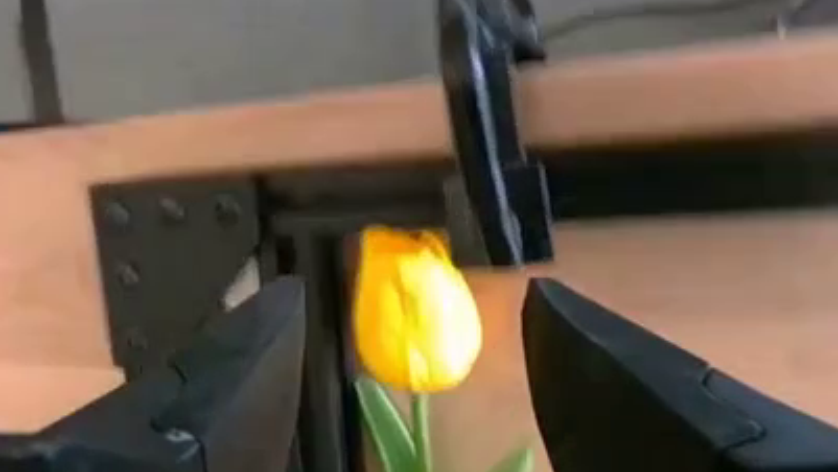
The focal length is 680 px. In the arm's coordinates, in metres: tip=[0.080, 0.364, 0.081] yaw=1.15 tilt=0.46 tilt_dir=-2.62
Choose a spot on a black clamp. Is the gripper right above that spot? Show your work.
Black clamp: at (496, 107)
Where the gripper would land: (483, 253)
Gap right in the picture ≈ 0.003 m
Gap up in the picture ≈ 0.035 m
Picture right, in the arm's axes = (cos(yaw), sin(yaw)) = (cos(1.15), sin(1.15)) = (0.408, 0.913)
Picture up, in the arm's axes = (-sin(yaw), cos(yaw)) = (-0.913, 0.408)
Move = gap right × picture right + gap up × picture up = 0.003 × (0.408, 0.913) + 0.035 × (-0.913, 0.408) = (-0.031, 0.017) m
New position = tip + move = (0.080, 0.364) + (-0.031, 0.017) = (0.049, 0.381) m
Distance to move = √((-0.031)² + 0.017²) = 0.035 m
Lined up (within 0.02 m)? 0.035 ≥ 0.02, so no
